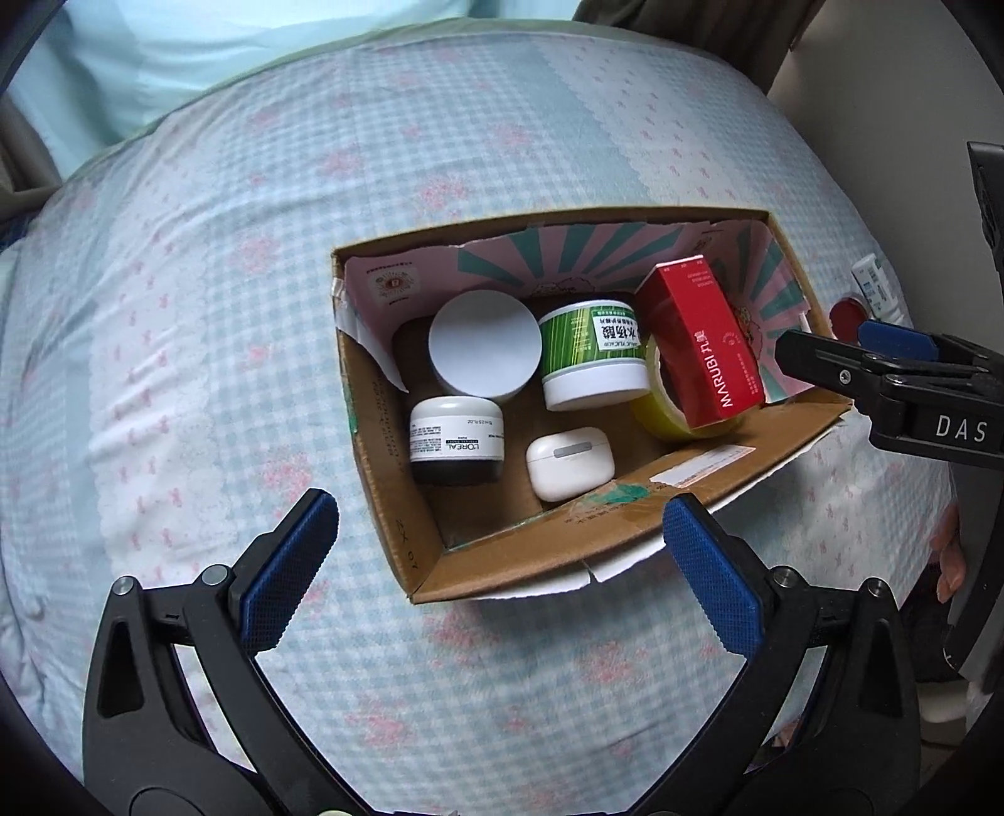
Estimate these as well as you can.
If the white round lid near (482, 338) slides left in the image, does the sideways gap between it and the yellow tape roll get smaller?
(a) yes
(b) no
(b) no
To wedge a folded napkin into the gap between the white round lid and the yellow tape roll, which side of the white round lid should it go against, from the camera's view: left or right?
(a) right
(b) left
(a) right
